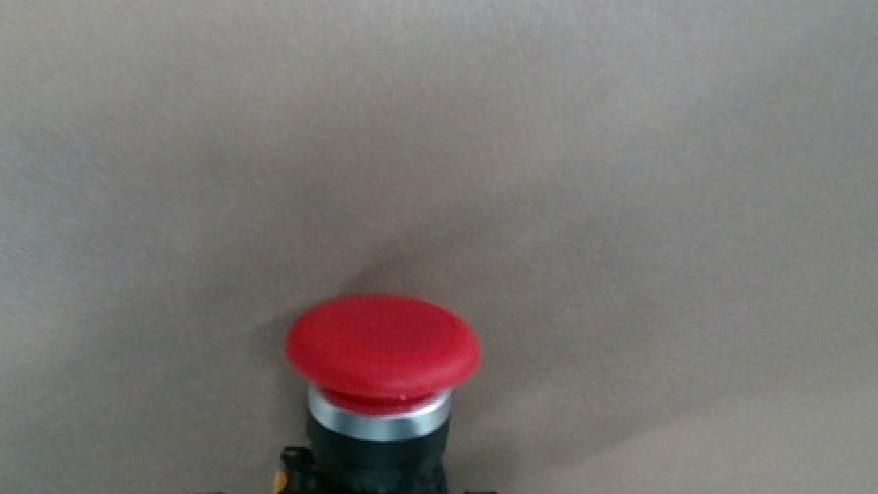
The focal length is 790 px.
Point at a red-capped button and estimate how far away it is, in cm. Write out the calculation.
Location: (387, 352)
Edges: (285, 351), (480, 351)
Size in the image = 480 - 285 = 195 px
Actual size ≈ 3.9 cm
Depth = focal length · actual size / size in the image = 790 · 3.9 / 195 = 15.8 cm
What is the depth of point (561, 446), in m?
0.186
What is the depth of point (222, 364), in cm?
18.0
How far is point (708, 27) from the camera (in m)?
0.161
